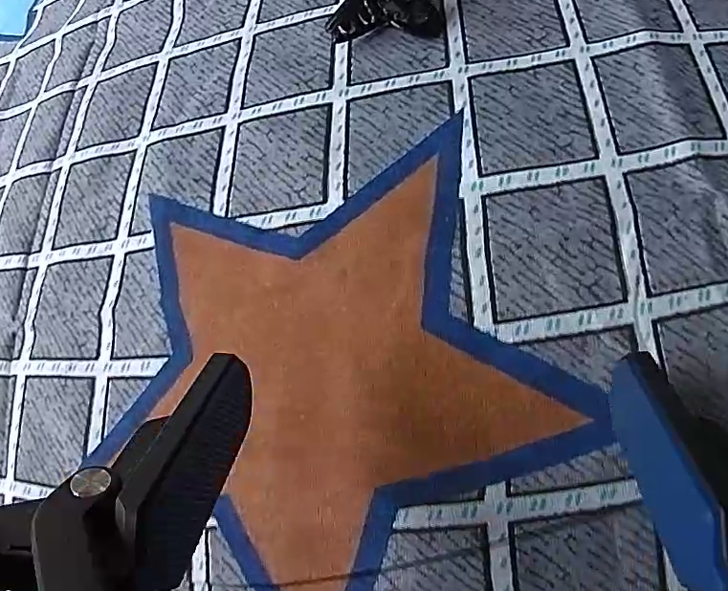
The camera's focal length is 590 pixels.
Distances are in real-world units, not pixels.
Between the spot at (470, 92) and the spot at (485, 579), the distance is fourteen centimetres.
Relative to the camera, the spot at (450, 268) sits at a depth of fifteen centimetres.
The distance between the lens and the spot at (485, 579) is twelve centimetres.
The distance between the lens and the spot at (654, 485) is nine centimetres.
